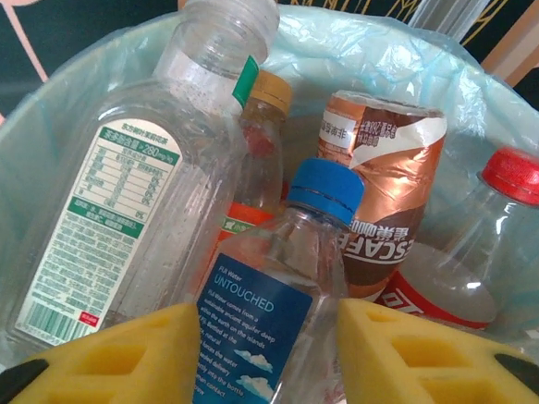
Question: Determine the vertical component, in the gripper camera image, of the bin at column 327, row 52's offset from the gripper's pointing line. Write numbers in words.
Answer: Forty-nine millimetres up

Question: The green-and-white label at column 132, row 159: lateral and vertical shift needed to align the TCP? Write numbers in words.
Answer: Forty-five millimetres left; twenty-five millimetres up

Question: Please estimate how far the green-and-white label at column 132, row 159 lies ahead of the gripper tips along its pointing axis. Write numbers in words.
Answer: Forty-seven millimetres

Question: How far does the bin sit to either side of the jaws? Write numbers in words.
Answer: Thirty-six millimetres right

